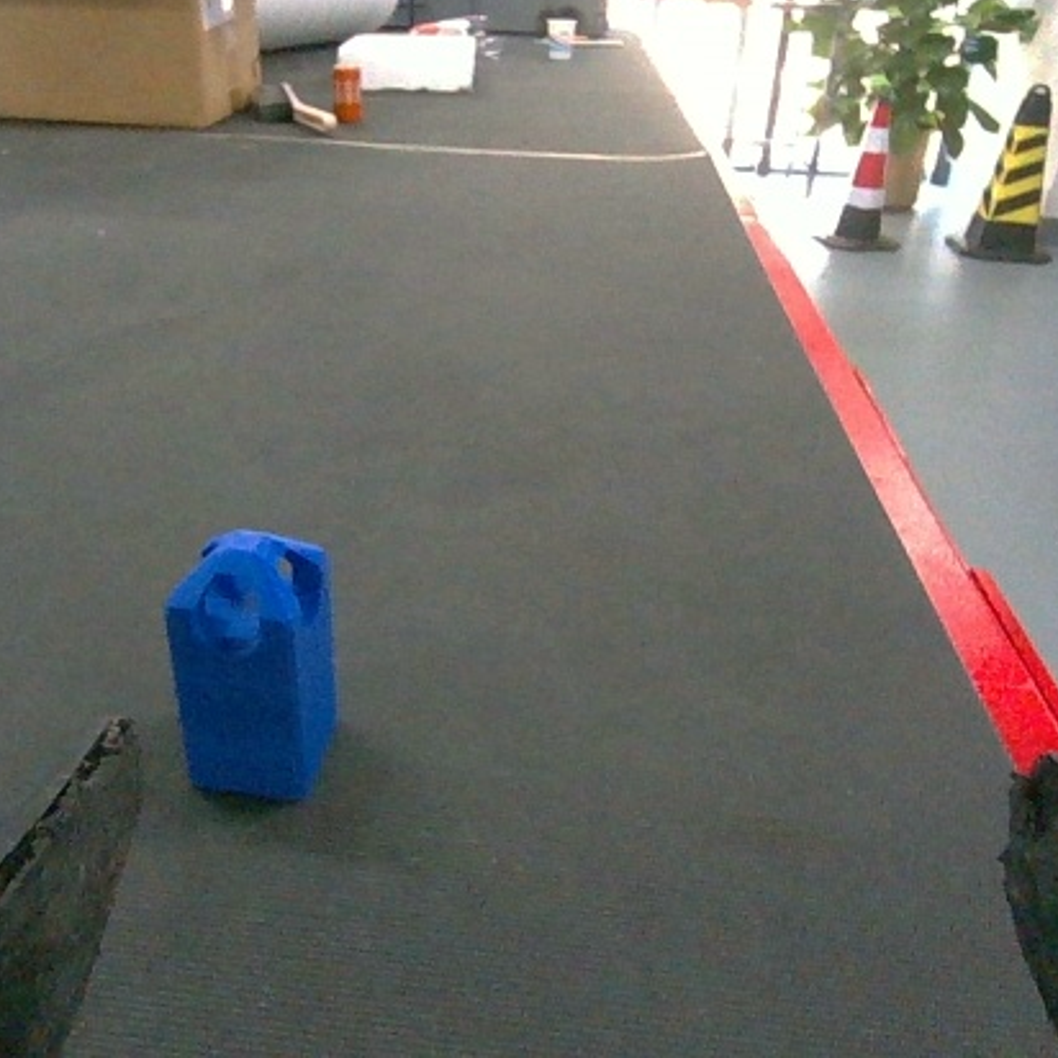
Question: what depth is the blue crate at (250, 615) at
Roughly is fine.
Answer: Somewhere near 34cm.

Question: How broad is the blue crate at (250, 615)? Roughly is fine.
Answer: Maybe 5cm.

